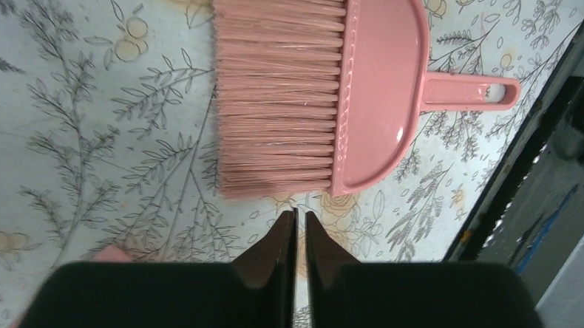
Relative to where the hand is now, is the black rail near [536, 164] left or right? right
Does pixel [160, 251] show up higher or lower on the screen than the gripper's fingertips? lower
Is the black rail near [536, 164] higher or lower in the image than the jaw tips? higher
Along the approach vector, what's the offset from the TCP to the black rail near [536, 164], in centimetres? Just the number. 8.4
